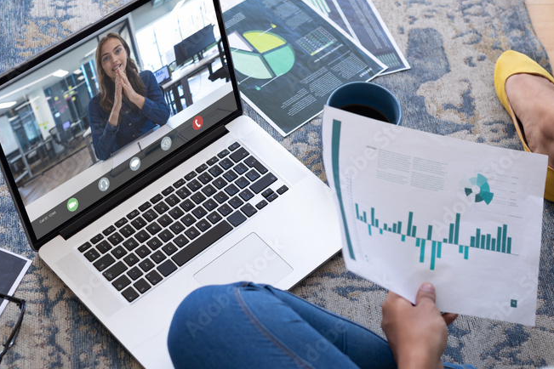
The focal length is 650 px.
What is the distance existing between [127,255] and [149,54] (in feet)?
0.88

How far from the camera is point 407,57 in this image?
1.22 meters

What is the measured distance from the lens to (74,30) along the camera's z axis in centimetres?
121

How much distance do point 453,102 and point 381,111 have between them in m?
0.30

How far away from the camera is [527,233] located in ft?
2.55

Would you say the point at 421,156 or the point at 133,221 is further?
the point at 133,221

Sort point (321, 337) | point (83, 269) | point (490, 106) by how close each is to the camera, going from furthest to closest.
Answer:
point (490, 106), point (83, 269), point (321, 337)

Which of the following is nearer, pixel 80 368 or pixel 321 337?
pixel 321 337

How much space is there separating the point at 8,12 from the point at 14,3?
0.08 ft

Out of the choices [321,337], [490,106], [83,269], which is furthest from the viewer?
[490,106]

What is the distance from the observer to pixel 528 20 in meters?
1.31

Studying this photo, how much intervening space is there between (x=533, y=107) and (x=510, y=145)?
0.08 meters

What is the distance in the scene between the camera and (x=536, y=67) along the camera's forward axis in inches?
46.6

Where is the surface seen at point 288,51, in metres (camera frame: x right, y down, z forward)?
(0.02, -0.24, 1.18)

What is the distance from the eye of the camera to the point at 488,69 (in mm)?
1233

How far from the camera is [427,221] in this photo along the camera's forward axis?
768 mm

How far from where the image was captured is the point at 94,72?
0.80 meters

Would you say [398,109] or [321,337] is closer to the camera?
[321,337]

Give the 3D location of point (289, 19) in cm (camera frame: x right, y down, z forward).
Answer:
(2, -31, 122)

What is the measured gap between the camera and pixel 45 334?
90cm

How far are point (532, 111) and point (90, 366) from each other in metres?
0.82

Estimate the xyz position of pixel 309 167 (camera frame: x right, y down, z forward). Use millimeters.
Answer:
(54, -28, 1085)

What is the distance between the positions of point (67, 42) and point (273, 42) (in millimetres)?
510
